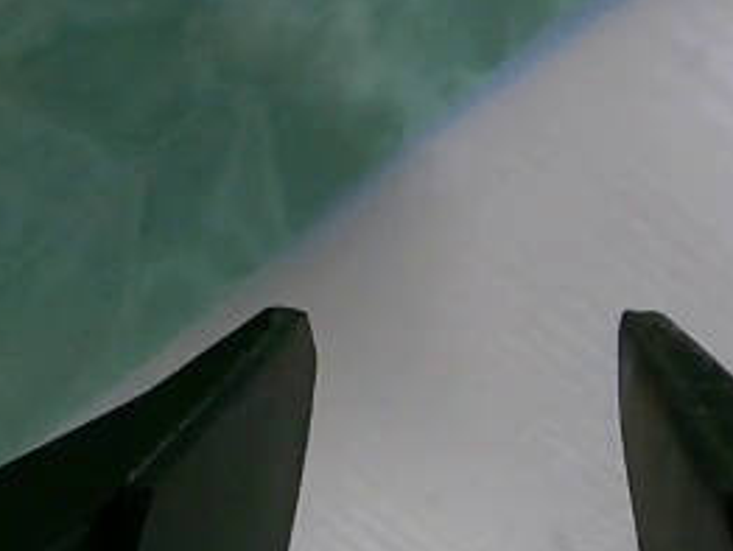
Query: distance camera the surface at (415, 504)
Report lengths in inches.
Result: 9.5 inches.
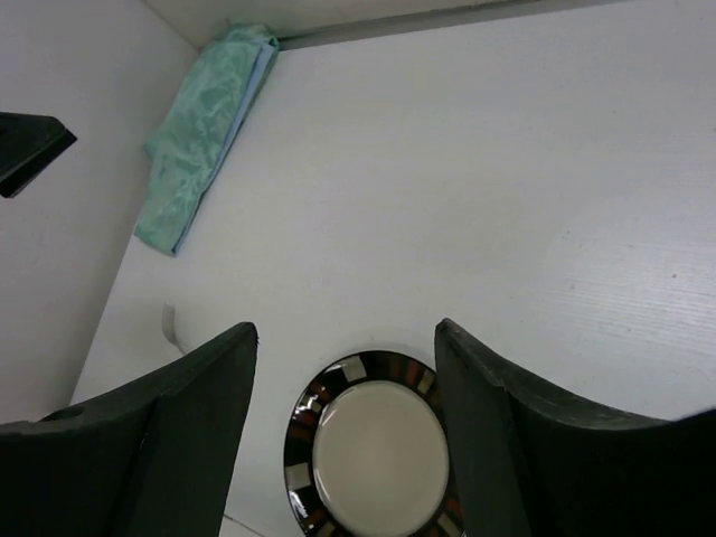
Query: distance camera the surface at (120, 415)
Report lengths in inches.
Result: 2.8 inches.
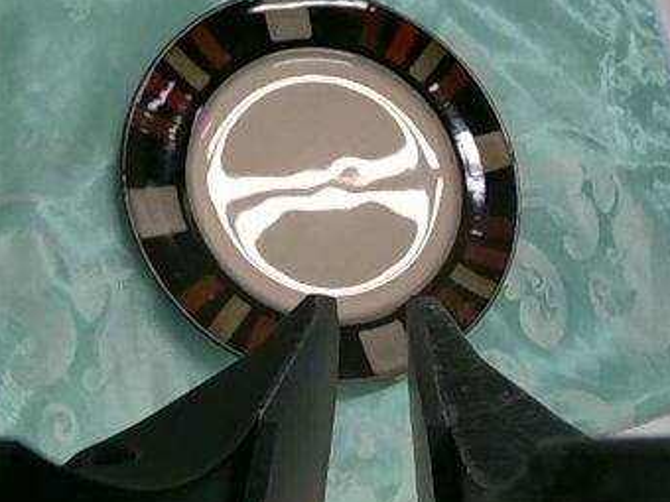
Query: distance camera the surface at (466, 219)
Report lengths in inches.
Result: 17.5 inches.
